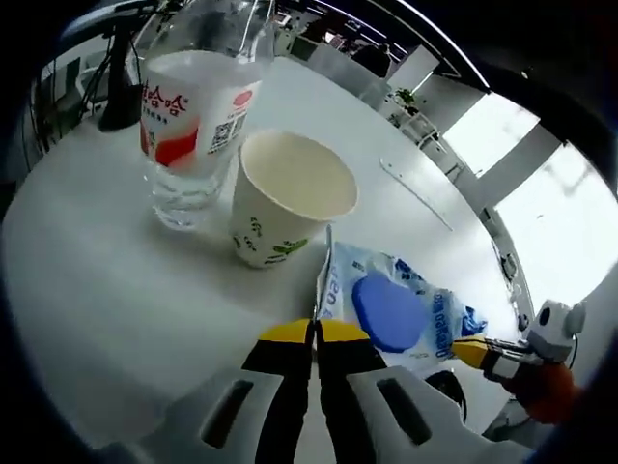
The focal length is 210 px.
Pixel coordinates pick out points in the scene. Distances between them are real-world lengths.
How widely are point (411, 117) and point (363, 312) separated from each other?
337.5 centimetres

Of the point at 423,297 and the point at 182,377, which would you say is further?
the point at 423,297

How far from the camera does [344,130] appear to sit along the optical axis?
403mm

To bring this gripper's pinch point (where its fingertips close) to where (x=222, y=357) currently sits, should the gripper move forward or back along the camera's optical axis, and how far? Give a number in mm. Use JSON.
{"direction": "back", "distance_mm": 25}

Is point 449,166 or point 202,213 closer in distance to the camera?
point 202,213

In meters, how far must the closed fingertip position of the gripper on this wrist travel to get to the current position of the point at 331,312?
0.025

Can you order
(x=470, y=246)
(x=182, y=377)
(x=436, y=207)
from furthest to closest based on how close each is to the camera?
(x=470, y=246) > (x=436, y=207) > (x=182, y=377)

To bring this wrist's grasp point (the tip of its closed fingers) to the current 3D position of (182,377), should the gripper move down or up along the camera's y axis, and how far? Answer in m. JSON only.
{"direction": "down", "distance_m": 0.037}

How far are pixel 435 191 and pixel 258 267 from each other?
2.061 feet

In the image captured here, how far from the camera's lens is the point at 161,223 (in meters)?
0.120

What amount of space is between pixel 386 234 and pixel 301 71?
70.9 centimetres

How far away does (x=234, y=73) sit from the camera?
0.184ft

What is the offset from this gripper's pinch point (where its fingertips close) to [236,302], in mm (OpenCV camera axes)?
(-51, -2, 1)

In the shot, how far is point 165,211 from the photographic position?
0.108 m

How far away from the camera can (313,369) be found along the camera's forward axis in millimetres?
123

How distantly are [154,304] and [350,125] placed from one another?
49.9 centimetres

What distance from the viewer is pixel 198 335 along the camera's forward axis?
9.9cm

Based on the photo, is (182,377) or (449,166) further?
(449,166)

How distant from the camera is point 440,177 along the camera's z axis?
805 mm

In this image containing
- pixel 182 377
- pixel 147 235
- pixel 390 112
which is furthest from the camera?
pixel 390 112

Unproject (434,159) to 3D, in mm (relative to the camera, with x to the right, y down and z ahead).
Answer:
(2024, -1207, 2893)

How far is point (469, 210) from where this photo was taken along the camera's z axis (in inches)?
36.49

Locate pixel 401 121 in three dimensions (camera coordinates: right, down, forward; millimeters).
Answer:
(1403, -1768, 2769)

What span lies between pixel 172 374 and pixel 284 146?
15.9 cm

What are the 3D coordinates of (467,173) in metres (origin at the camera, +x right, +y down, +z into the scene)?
(1.171, -0.433, 1.195)

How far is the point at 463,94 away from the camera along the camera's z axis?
3.061 meters

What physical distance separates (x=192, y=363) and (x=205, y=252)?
78mm
